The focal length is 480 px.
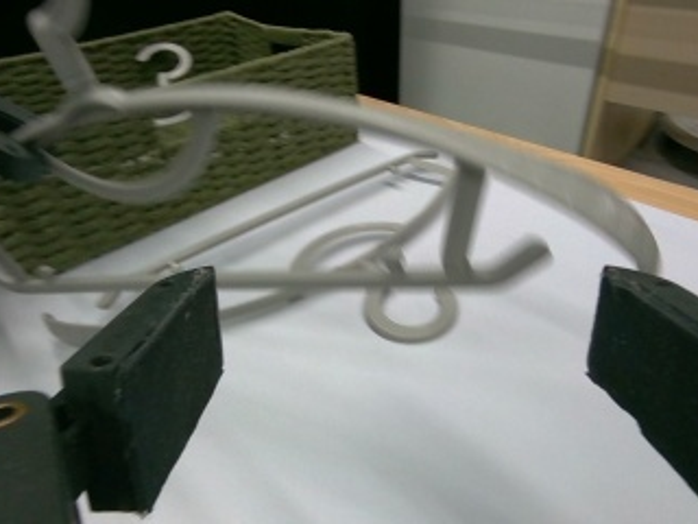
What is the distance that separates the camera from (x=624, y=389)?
88 mm

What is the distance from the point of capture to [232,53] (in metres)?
0.68

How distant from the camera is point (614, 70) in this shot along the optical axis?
1303 mm

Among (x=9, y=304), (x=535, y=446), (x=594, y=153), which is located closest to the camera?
(x=535, y=446)

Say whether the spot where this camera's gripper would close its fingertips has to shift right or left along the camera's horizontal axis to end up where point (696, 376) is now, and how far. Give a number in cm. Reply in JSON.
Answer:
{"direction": "right", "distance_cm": 4.2}

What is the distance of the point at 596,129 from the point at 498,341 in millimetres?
1363

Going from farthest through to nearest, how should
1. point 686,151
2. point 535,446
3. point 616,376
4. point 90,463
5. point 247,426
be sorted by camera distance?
point 686,151 > point 247,426 > point 535,446 > point 616,376 > point 90,463

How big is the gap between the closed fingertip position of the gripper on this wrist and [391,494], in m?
0.16

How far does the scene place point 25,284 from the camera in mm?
379

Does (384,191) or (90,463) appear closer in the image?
(90,463)

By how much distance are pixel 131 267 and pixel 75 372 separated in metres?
0.37

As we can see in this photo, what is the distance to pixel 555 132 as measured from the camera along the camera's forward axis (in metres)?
1.49

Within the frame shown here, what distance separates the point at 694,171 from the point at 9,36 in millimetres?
1980

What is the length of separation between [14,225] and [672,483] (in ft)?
1.50

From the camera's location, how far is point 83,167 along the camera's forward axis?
1.251ft

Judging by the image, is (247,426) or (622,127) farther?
(622,127)

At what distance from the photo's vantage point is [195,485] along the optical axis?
24.6 centimetres

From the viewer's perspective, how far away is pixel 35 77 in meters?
0.54

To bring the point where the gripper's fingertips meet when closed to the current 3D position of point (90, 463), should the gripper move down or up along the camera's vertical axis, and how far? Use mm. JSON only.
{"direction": "down", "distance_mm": 21}

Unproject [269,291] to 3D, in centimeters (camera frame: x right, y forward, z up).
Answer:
(-6.0, 36.4, -2.2)

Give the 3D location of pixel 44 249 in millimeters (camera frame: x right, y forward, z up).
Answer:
(-244, 387, 10)

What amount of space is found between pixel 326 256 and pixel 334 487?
0.636ft

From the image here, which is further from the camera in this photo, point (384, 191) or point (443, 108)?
point (443, 108)

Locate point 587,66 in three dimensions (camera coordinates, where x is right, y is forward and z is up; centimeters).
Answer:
(68.4, 132.6, 55.9)

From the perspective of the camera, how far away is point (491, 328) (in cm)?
31.3

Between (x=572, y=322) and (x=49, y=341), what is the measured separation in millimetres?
364

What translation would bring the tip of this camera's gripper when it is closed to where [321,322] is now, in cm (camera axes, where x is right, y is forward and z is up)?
(-3.1, 22.1, -3.5)
